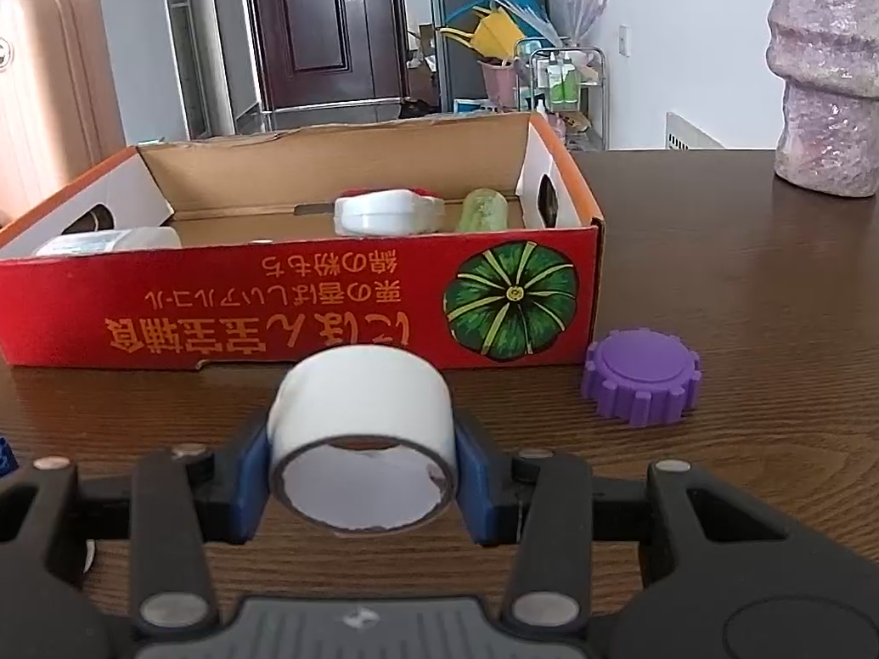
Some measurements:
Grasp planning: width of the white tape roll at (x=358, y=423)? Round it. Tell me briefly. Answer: About 4 cm, judging by the image.
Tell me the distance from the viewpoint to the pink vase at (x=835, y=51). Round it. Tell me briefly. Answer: The depth is 38 cm.
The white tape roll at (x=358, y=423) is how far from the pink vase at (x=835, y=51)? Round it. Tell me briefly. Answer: Looks like 51 cm.
